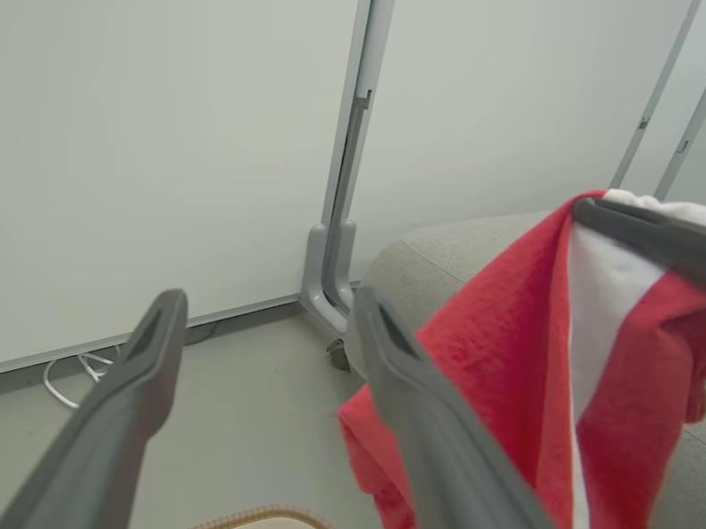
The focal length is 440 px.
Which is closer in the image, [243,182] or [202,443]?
[202,443]

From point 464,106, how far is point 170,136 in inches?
24.96

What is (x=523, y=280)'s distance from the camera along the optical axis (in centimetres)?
18.4

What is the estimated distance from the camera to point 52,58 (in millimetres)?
474

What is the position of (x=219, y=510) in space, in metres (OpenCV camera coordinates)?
(-0.179, 0.337, 0.558)

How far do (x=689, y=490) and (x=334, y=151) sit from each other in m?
0.671

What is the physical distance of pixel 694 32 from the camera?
130.5cm

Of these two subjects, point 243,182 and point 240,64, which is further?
point 243,182

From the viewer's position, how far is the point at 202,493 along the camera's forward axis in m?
0.574

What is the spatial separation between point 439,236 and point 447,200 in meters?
0.467

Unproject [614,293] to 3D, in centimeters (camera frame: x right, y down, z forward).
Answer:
(9.3, 1.1, 16.9)

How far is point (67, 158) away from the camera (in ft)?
1.748

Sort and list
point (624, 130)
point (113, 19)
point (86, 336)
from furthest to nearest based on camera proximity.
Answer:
point (624, 130)
point (86, 336)
point (113, 19)

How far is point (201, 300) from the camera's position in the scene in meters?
0.780

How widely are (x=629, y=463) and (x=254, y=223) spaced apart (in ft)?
2.264

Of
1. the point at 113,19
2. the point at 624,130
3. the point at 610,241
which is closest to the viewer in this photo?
the point at 610,241

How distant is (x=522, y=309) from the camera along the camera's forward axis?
0.182 m

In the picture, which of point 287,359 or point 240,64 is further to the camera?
point 287,359

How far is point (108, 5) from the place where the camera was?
490mm

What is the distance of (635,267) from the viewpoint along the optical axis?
169 mm

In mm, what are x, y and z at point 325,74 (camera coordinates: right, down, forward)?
(-47, -322, 732)

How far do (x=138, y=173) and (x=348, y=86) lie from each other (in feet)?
1.302

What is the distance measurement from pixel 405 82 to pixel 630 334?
773 millimetres
